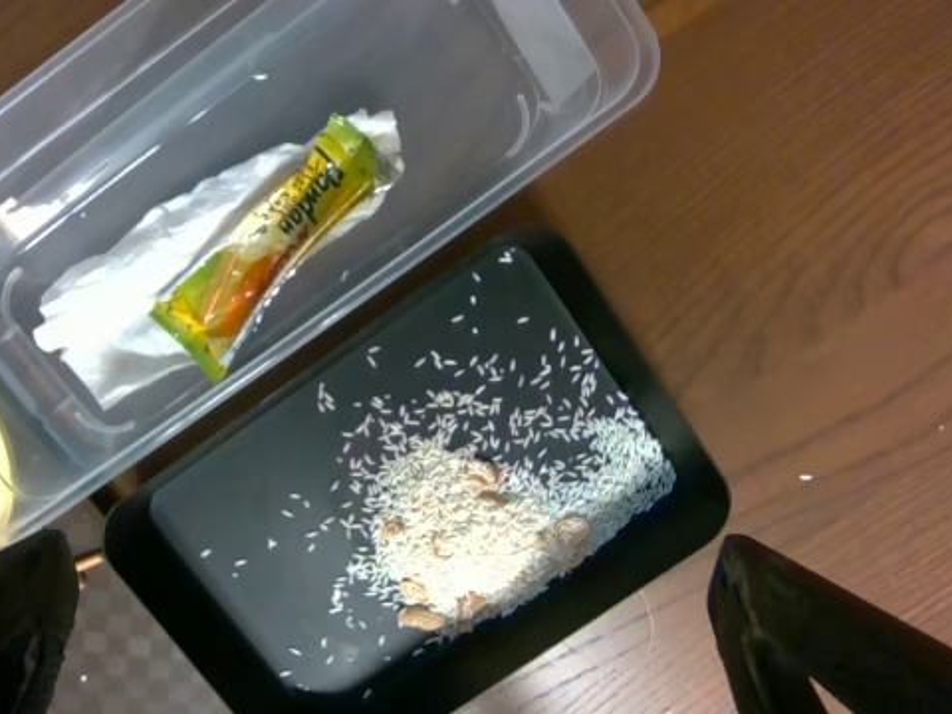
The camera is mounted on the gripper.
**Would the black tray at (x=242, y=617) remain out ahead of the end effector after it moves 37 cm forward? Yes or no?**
no

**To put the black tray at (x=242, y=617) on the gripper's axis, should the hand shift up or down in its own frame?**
The gripper should go down.

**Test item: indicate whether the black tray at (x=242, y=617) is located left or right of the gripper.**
Left, I think.

